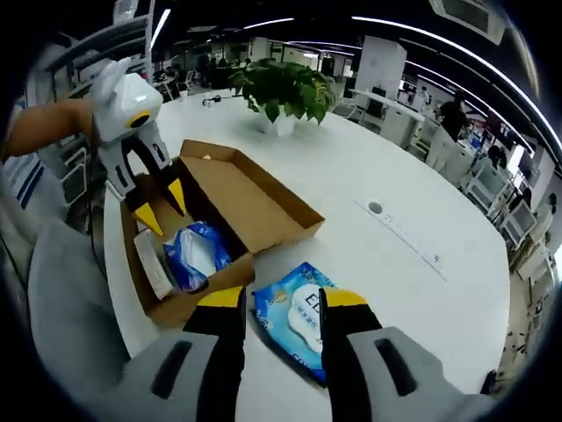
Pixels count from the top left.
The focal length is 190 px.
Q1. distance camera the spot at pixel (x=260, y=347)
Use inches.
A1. around 7.9 inches

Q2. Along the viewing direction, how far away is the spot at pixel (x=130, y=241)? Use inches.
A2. around 8.5 inches

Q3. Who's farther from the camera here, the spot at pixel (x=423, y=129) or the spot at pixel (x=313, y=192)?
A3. the spot at pixel (x=423, y=129)

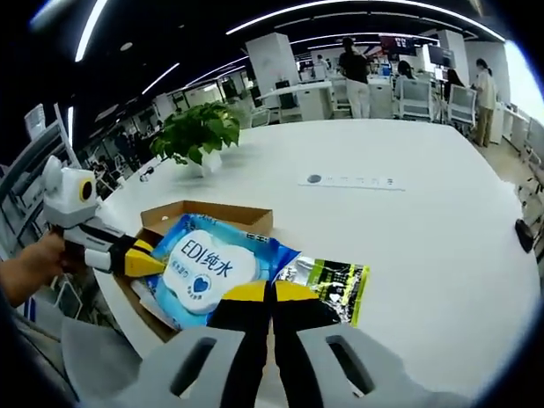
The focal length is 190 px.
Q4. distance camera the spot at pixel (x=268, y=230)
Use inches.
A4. around 15.8 inches

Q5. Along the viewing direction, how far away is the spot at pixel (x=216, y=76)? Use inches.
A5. around 193.3 inches

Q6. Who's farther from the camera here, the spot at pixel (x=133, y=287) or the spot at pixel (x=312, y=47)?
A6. the spot at pixel (x=312, y=47)

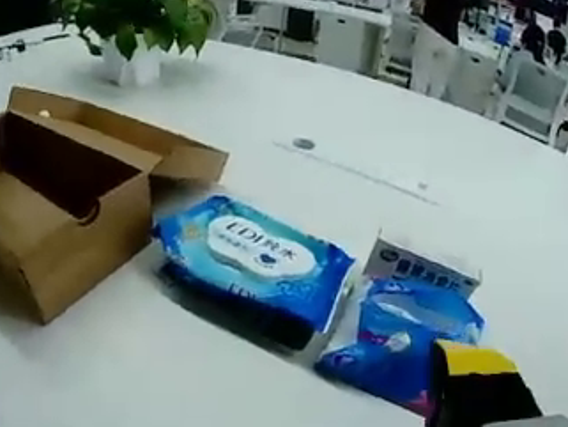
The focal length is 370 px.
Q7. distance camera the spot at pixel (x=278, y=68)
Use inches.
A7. around 39.6 inches

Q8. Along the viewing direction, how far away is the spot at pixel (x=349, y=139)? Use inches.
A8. around 26.7 inches

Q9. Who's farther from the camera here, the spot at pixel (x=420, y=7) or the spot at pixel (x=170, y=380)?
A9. the spot at pixel (x=420, y=7)

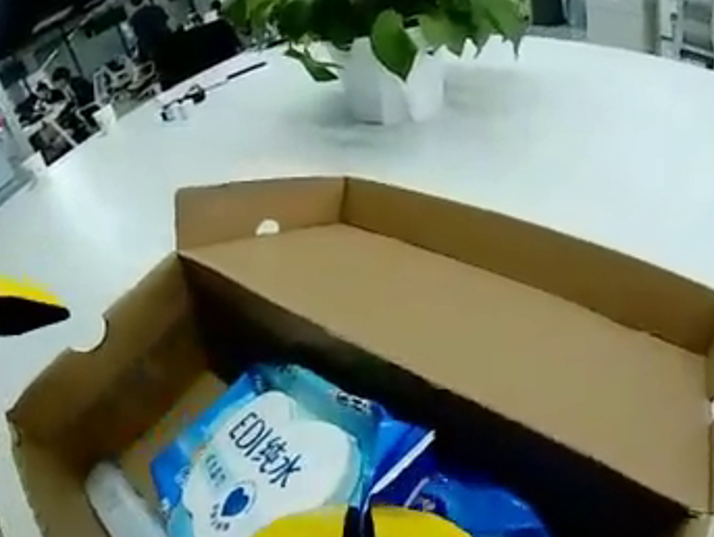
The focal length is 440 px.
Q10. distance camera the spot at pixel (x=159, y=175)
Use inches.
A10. around 26.1 inches

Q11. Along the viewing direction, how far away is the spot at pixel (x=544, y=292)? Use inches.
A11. around 10.0 inches

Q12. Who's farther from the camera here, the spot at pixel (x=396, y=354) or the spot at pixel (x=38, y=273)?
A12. the spot at pixel (x=38, y=273)

